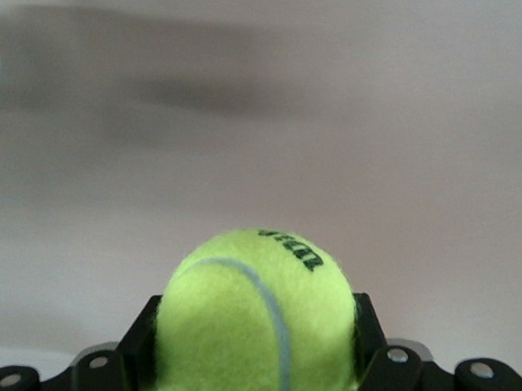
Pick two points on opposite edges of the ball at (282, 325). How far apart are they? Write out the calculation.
Actual span: about 5.9 cm
Opposite edges: (156, 325), (354, 325)
Span in the image = 354 - 156 = 198 px
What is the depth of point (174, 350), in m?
0.122
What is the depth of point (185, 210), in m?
0.448
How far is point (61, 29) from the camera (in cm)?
37.3
